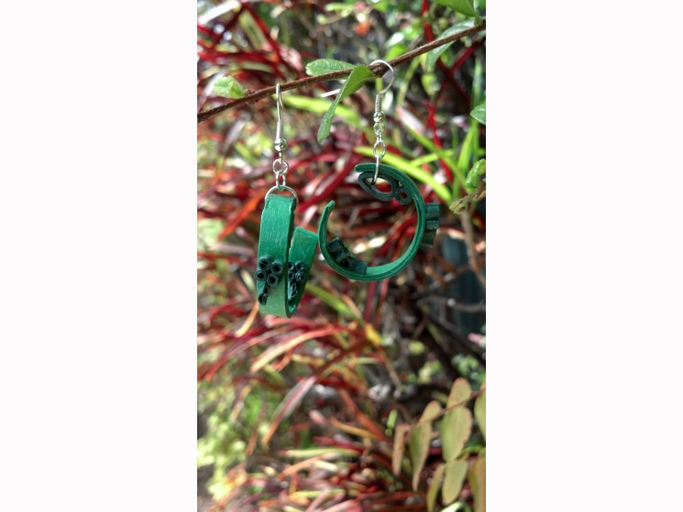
Where along the depth axis is the green hoop earring near (x=397, y=192), counting from the camera (meters)? Just the number.
=> 0.250
What's the length of the vector from the dangling earring near (x=281, y=243) to the green hoop earring near (x=397, y=192) (meters)? Just the number.
=> 0.036
Checking: how far is the silver ear wire near (x=380, y=123) from my camera right now (meters)? Just the number.
=> 0.247
Can you tell how far the dangling earring near (x=281, y=243) is from the camera (meters)? Just the number.
=> 0.245
Taking 0.1 m as the threshold, is the spot at (x=264, y=275) beyond it from the camera? Answer yes or no.
=> Yes.
